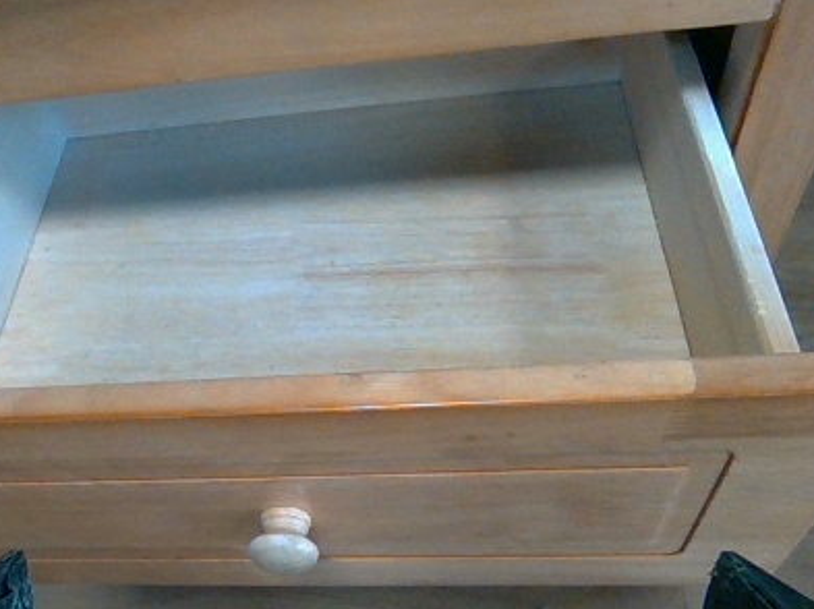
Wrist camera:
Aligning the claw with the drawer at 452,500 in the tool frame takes 1.9 in to the right and 4.0 in down.
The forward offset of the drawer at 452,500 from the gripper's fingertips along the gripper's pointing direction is 5.7 in.
